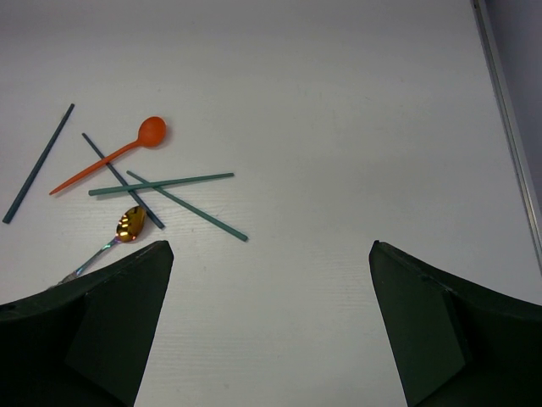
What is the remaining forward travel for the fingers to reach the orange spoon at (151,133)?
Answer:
approx. 27.6 cm
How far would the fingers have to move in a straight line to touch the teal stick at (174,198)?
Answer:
approx. 30.7 cm
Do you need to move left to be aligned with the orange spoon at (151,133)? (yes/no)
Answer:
yes
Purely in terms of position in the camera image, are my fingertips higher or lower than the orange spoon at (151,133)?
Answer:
lower
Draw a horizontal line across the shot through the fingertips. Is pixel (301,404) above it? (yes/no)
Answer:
no
